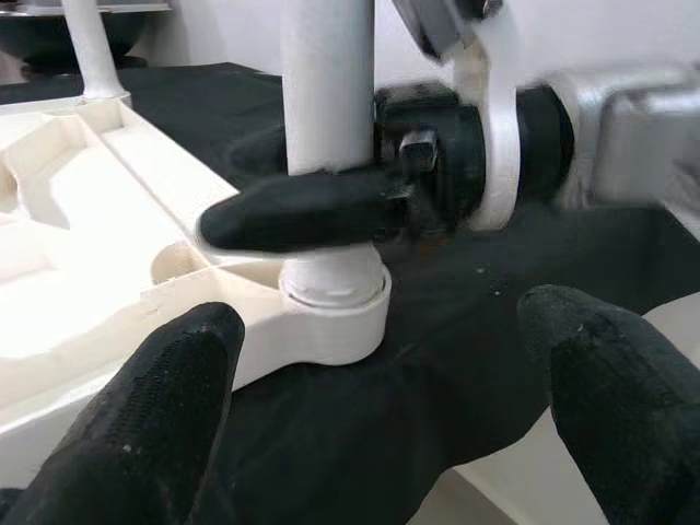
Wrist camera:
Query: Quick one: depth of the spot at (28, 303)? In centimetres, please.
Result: Roughly 26.1 cm.
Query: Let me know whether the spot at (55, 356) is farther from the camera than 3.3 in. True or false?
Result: True
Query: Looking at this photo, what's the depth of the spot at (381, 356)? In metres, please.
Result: The camera is 0.245 m from the spot at (381, 356).
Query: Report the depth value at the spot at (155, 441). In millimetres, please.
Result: About 64 mm.
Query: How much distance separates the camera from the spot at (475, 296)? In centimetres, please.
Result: Maybe 29.3 cm.
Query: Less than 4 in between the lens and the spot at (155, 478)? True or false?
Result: True
